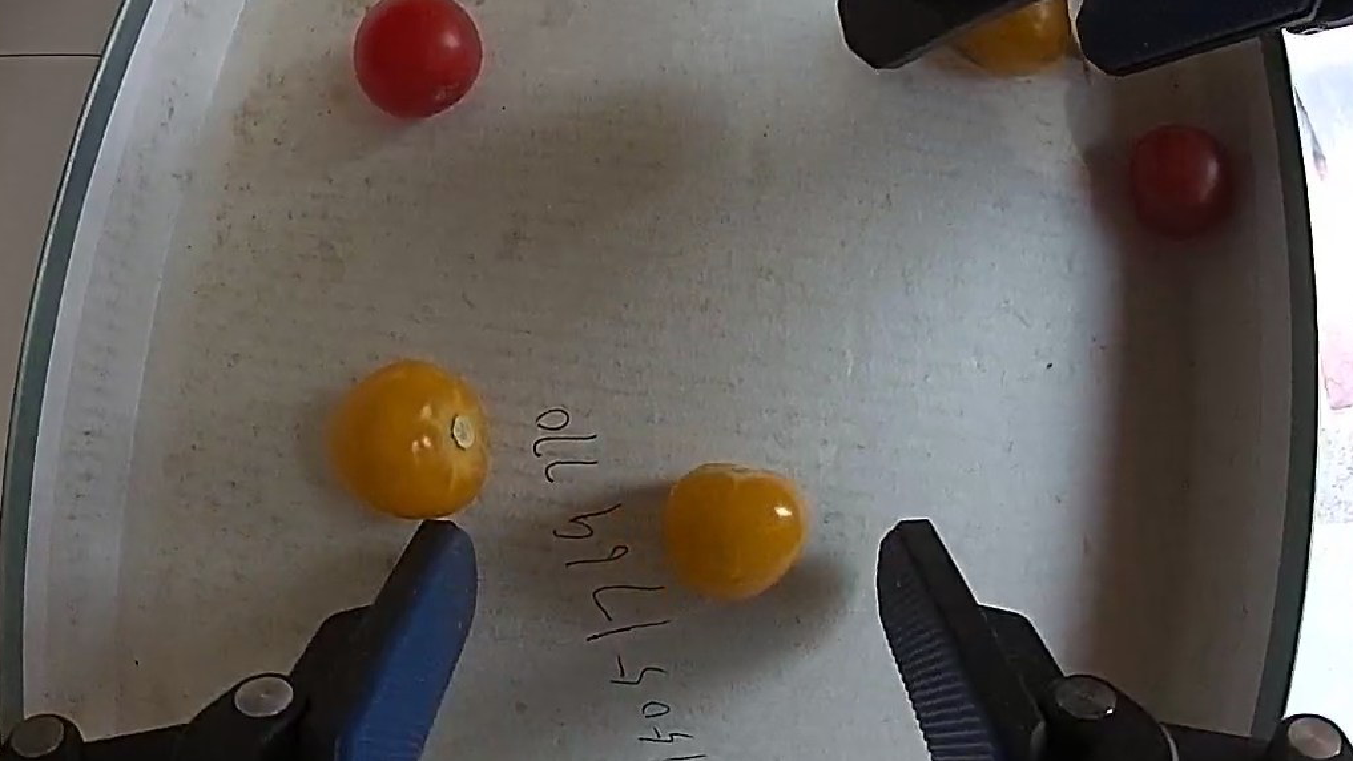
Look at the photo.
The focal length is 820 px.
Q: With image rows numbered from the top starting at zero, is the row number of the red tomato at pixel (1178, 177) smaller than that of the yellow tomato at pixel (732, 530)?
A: yes
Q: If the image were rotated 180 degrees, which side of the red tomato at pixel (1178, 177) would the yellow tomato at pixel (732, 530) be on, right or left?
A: right
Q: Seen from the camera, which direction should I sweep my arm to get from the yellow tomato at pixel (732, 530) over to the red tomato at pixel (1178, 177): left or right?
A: right
